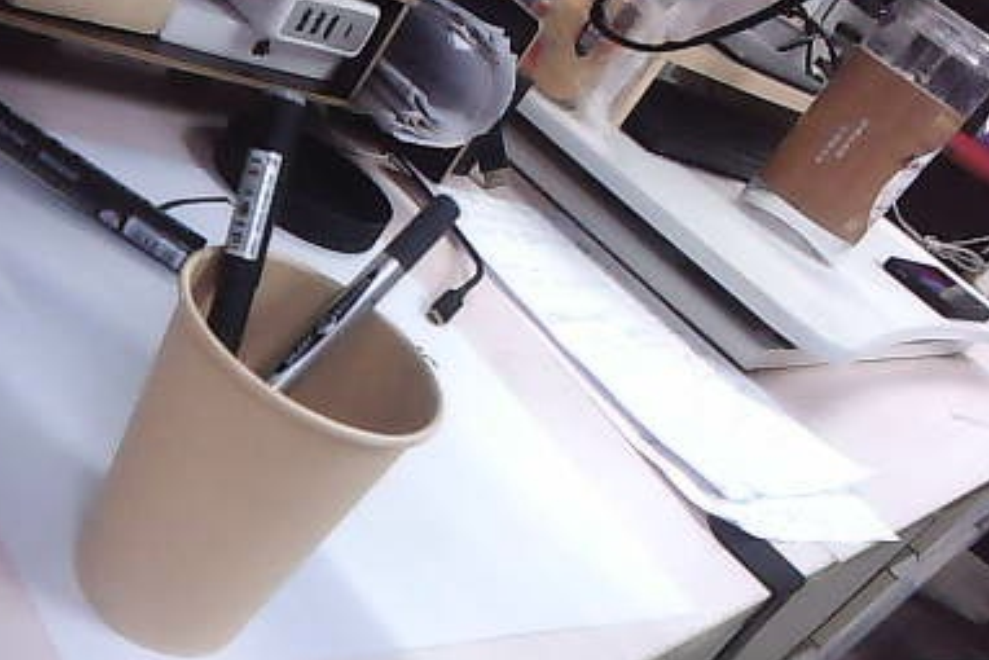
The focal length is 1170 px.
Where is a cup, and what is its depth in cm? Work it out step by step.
Pixel: (236, 474)
Opposite edges: (129, 420), (351, 506)
Size in pixels = √((351 - 129)² + (506 - 420)²) = 238 px
Actual size ≈ 5.9 cm
Distance from the camera = focal length × actual size / size in pixels = 1170 × 5.9 / 238 = 29.0 cm
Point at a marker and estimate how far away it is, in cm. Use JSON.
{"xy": [438, 216], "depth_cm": 31.8}
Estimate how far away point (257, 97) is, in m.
0.715
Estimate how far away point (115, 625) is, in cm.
31.3
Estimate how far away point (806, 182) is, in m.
0.960
